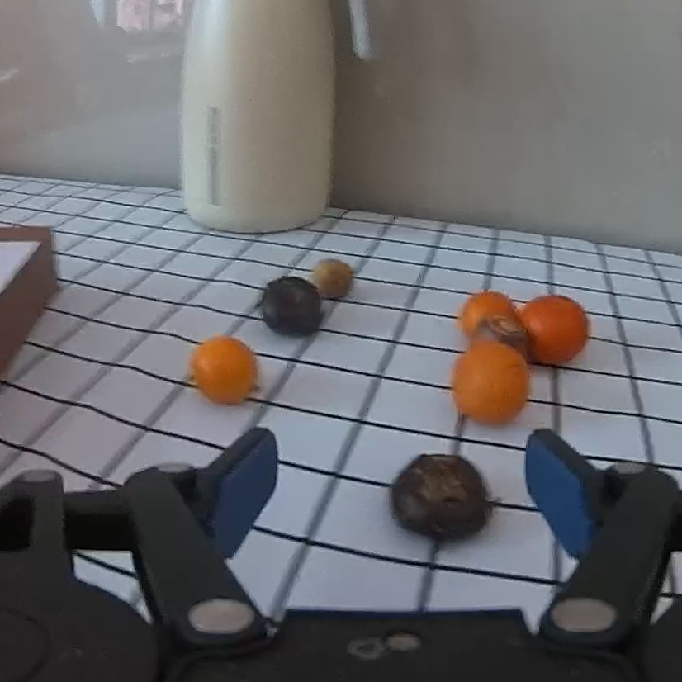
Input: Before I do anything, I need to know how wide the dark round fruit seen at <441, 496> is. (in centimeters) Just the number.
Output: 3.8
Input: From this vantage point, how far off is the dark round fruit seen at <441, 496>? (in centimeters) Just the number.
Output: 22.2
